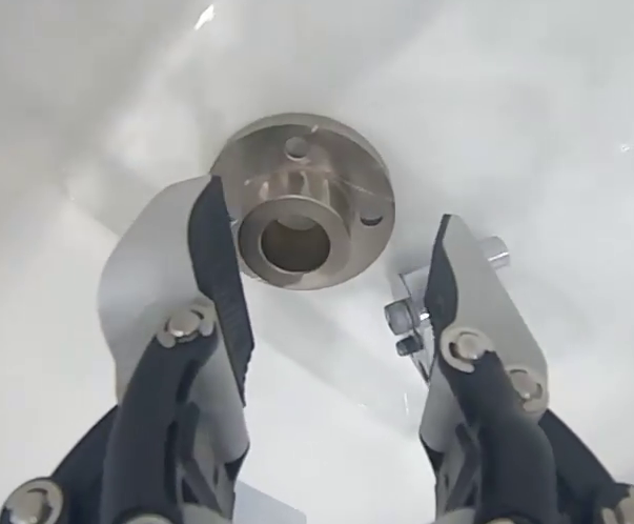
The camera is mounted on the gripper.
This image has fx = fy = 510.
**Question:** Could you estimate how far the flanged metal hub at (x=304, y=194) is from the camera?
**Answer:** 5.2 inches

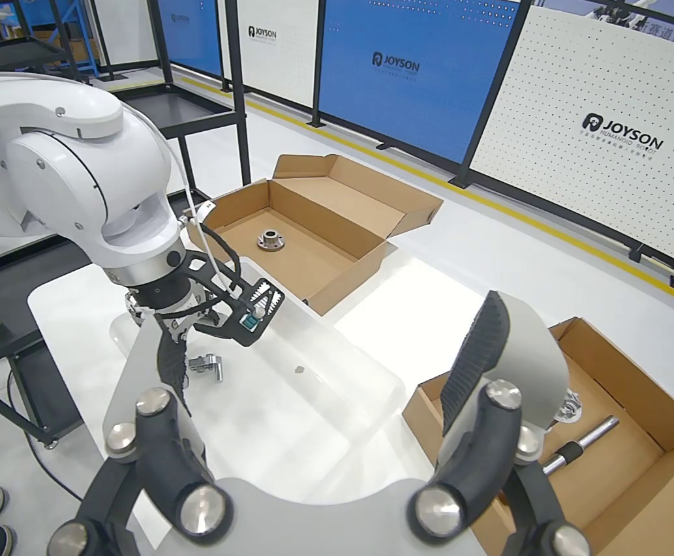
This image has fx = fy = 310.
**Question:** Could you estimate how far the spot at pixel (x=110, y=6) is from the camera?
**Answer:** 105.8 inches

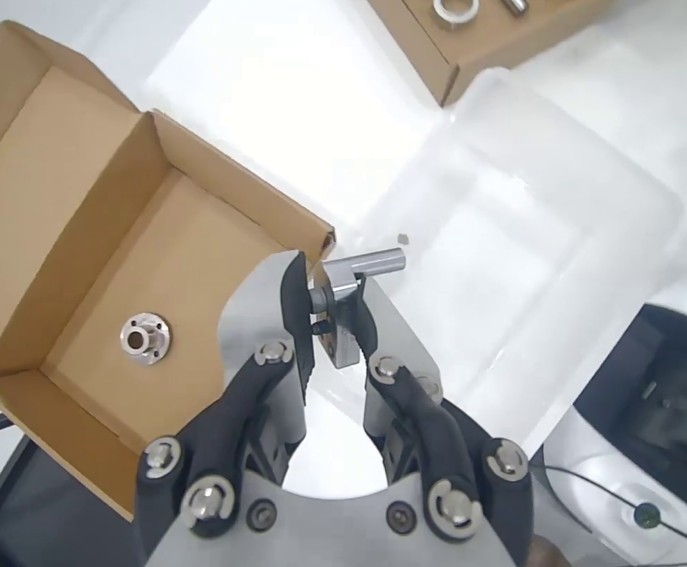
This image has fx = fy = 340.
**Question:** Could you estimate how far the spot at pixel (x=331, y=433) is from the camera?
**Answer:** 13.7 inches

